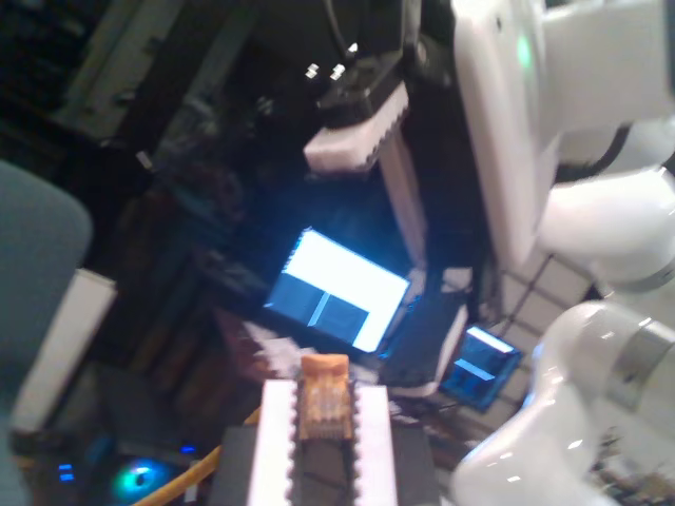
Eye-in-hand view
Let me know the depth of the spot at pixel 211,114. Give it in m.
3.216
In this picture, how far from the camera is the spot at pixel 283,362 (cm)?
204.5
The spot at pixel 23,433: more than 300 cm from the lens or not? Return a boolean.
False
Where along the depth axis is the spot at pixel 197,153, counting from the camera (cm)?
320.3
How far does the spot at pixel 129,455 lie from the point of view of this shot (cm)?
154.6
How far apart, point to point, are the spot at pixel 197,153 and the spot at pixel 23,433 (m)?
1.568
